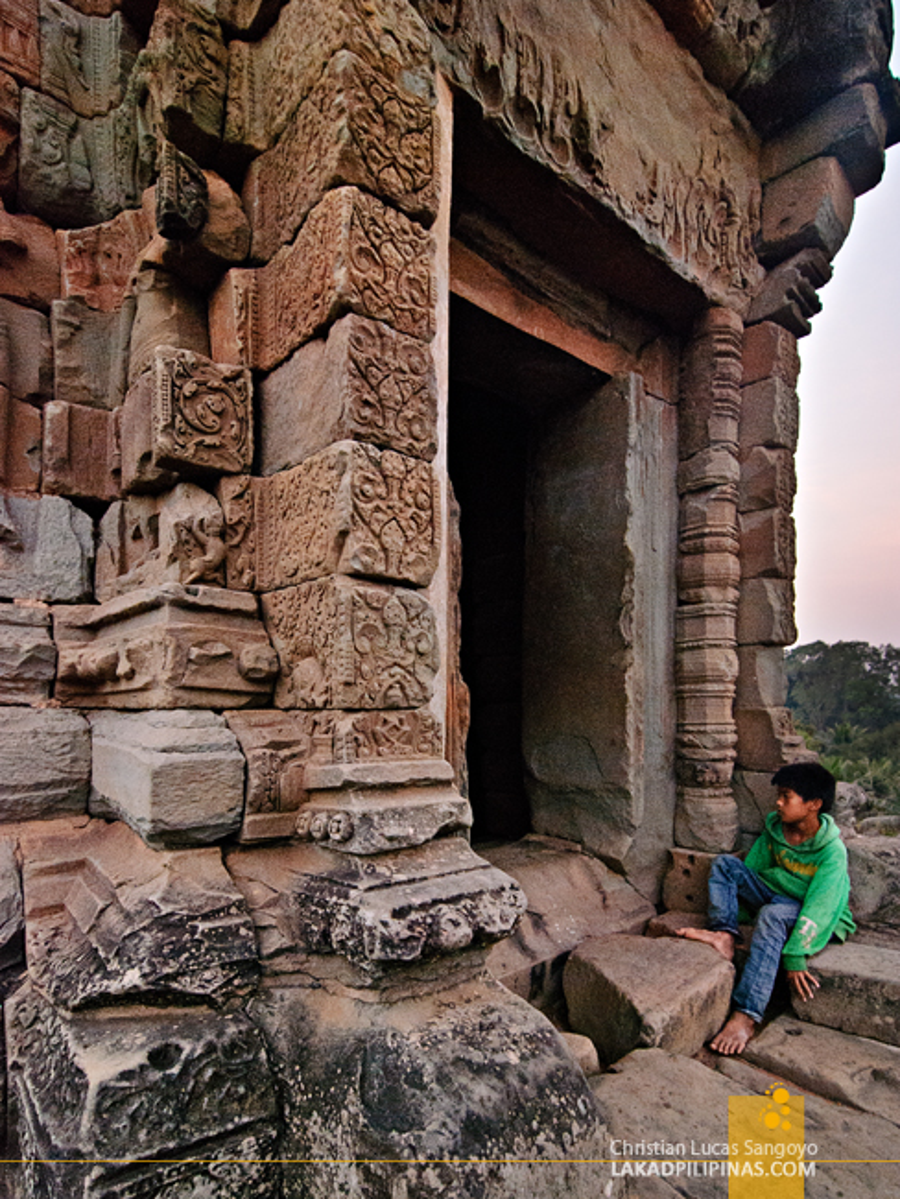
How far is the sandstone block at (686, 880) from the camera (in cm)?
368.2
